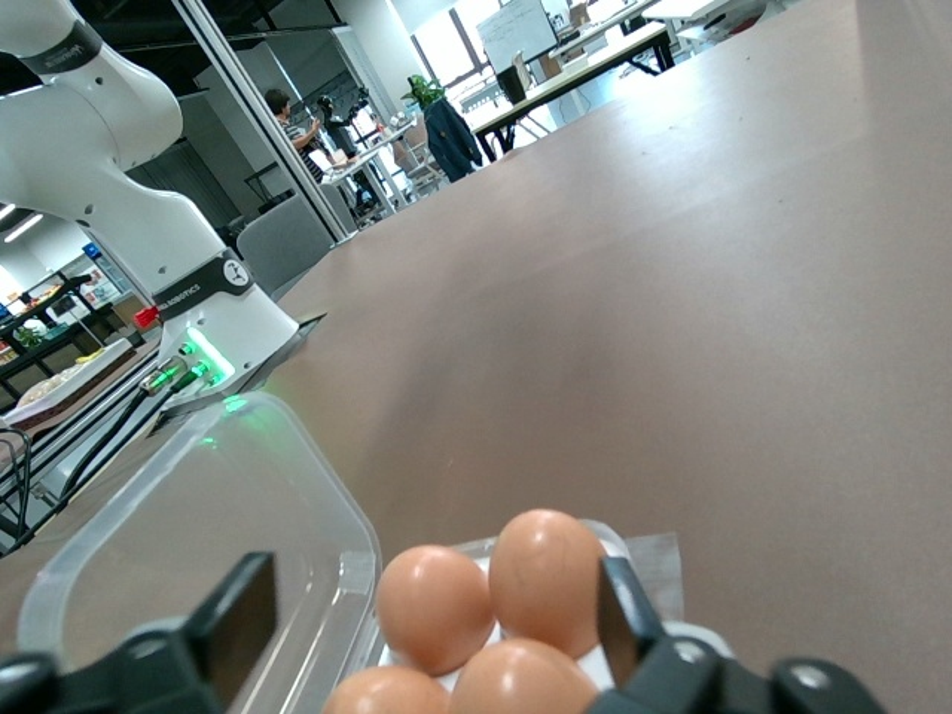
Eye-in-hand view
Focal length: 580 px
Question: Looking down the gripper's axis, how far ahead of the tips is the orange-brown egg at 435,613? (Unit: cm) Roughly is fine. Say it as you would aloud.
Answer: two centimetres

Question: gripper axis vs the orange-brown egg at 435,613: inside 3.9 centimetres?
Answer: yes

